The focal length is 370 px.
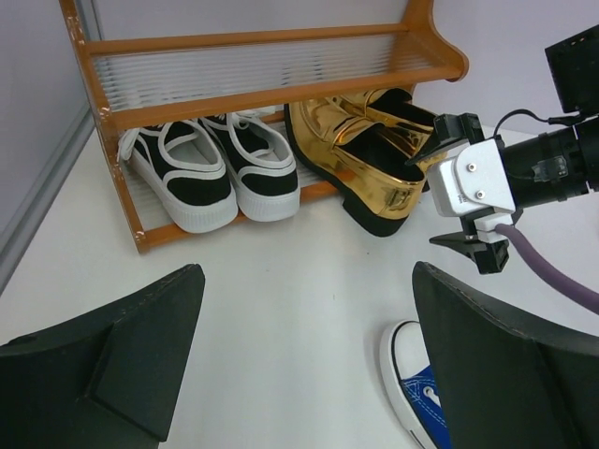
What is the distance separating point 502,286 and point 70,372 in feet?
1.747

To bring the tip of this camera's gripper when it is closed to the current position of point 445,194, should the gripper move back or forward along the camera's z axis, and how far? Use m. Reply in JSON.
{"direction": "forward", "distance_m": 0.125}

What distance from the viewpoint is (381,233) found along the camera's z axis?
50.6 centimetres

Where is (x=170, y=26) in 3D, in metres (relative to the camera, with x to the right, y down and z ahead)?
(-0.220, -0.327, 0.597)

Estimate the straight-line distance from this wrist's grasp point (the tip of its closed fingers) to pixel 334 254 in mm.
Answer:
330

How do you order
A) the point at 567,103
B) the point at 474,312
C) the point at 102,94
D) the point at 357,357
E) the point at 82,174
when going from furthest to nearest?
the point at 82,174 → the point at 357,357 → the point at 102,94 → the point at 567,103 → the point at 474,312

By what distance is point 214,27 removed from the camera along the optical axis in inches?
23.57

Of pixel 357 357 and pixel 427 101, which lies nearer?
pixel 357 357

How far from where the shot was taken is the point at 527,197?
0.985 feet

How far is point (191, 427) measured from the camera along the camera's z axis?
328 millimetres

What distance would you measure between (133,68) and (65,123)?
22.3 cm

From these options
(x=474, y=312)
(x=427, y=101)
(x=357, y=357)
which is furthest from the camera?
(x=427, y=101)

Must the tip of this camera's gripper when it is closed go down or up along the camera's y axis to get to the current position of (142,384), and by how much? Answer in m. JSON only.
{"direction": "down", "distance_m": 0.024}

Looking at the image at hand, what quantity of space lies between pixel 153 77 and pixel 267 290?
11.36 inches

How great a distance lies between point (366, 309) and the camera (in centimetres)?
43.6

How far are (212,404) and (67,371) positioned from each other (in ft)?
1.024

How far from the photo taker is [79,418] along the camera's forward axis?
0.234 ft

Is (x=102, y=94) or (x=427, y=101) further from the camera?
(x=427, y=101)

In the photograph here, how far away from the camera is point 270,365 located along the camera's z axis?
1.230ft

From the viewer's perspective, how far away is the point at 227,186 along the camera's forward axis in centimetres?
41.0

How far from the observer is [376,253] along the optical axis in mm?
491

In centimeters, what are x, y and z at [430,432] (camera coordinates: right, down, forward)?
(11.9, 19.6, 34.1)

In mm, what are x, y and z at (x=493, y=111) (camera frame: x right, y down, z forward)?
(388, -231, 741)

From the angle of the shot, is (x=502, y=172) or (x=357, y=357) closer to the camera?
(x=502, y=172)

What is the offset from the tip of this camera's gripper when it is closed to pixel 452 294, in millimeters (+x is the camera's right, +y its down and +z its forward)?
(43, 1, -42)

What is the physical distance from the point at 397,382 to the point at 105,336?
1.114 feet

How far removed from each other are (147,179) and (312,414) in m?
0.324
